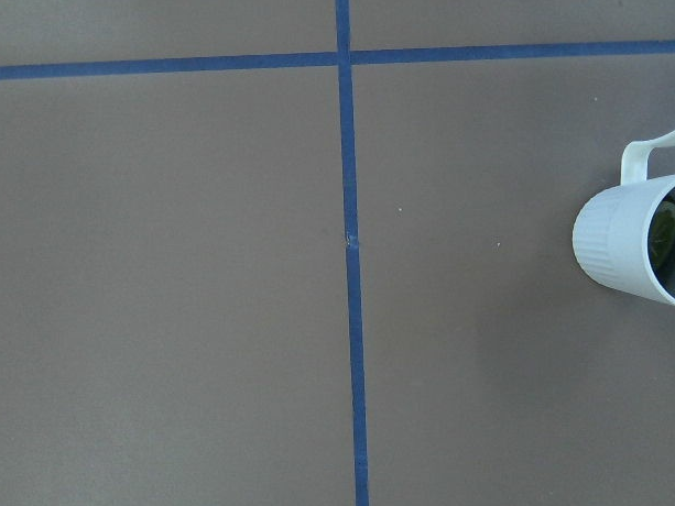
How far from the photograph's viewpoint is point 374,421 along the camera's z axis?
0.391 metres

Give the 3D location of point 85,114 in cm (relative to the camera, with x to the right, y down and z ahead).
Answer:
(-18.7, -10.2, 38.1)

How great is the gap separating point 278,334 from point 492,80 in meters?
0.248

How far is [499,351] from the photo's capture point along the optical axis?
15.28 inches

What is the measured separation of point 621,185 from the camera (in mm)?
370

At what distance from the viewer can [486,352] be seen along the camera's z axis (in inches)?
15.28

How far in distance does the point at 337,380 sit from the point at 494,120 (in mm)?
228

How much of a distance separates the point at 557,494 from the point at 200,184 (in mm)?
362

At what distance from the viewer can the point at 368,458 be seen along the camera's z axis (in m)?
0.393

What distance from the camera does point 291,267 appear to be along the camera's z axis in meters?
0.386

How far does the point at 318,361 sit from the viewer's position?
0.389m

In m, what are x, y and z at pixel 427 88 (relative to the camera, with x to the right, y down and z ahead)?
(0.067, -0.122, 0.379)

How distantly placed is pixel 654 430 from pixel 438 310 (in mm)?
192

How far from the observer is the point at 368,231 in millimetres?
384

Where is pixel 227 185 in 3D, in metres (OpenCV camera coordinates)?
(-0.082, -0.050, 0.383)

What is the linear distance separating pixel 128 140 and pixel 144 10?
9.6cm

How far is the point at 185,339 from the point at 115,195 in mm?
120

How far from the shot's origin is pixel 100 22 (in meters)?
0.378
